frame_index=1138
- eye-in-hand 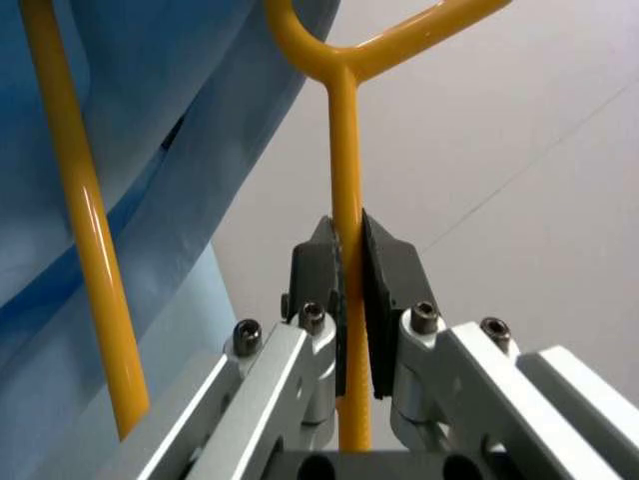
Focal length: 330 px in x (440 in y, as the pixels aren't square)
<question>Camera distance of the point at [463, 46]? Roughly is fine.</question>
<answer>approximately 0.70m</answer>
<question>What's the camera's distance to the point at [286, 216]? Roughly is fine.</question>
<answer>approximately 0.69m</answer>
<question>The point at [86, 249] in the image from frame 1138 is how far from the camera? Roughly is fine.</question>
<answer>approximately 0.12m</answer>
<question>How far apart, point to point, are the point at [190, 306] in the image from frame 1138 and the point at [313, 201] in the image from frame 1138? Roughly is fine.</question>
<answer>approximately 0.29m</answer>
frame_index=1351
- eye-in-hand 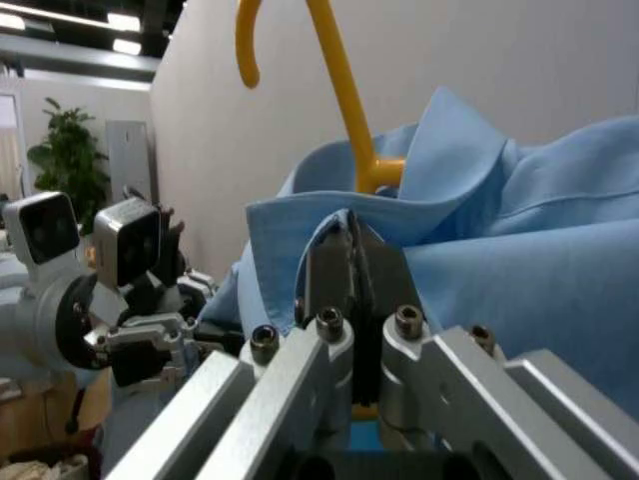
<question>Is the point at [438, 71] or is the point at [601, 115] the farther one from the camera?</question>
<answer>the point at [438, 71]</answer>
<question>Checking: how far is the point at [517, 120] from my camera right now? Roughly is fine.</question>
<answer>approximately 0.60m</answer>
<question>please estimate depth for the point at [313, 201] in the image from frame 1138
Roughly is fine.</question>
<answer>approximately 0.70m</answer>
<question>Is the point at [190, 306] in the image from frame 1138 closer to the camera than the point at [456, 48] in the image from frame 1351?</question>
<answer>yes</answer>
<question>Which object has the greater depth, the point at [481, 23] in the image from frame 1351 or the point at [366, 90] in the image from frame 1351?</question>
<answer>the point at [366, 90] in the image from frame 1351</answer>
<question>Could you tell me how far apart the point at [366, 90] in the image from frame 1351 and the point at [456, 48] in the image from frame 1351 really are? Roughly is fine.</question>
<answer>approximately 0.28m</answer>
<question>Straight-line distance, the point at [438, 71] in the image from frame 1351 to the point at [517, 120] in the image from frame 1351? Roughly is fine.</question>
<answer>approximately 0.20m</answer>
